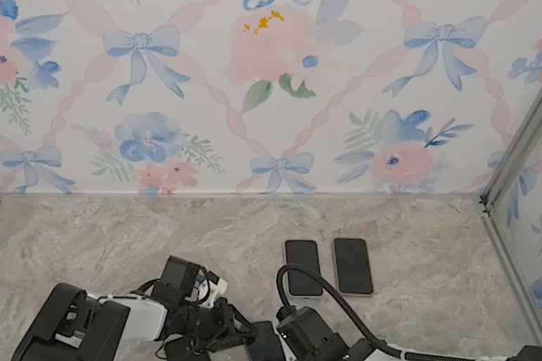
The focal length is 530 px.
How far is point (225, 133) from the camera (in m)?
1.136
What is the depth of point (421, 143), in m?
1.159
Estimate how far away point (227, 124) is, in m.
1.120
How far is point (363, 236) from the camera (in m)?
1.167
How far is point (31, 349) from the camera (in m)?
0.579
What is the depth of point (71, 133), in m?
1.133
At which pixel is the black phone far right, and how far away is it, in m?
(353, 276), 1.086 m
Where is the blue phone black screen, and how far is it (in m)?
(303, 256), 1.122 m
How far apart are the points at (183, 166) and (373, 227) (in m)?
0.452
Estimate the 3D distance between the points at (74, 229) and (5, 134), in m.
0.249
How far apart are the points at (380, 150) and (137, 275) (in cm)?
60.5
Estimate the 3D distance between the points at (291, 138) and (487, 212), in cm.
51.1
